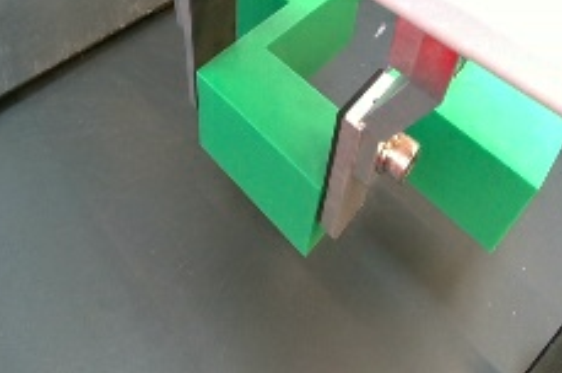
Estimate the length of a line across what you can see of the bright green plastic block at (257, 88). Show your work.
Actual size ≈ 5.3 cm
Opposite edges: (198, 79), (329, 100)
Apparent size = √((329 - 198)² + (100 - 79)²) = 133 px
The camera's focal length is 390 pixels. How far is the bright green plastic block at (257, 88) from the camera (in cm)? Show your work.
Depth = focal length × actual size / apparent size = 390 × 5.3 / 133 = 15.5 cm
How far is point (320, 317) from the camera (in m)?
0.18
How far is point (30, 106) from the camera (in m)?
0.24
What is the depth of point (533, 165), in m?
0.14
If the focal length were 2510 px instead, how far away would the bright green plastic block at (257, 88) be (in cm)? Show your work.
Depth = focal length × actual size / apparent size = 2510 × 5.3 / 133 = 100.0 cm
